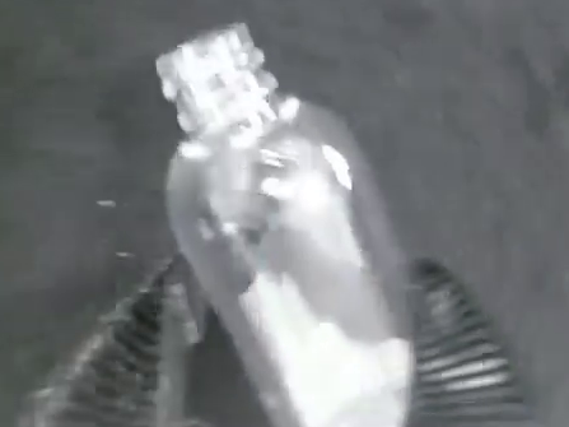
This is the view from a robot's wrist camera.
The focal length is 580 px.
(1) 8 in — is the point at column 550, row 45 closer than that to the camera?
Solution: yes
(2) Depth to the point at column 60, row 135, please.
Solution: around 0.116 m
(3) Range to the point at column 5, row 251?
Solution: around 0.120 m
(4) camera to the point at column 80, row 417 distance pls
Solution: around 0.088 m
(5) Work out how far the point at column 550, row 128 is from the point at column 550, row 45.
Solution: around 0.021 m
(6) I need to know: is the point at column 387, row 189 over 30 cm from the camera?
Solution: no
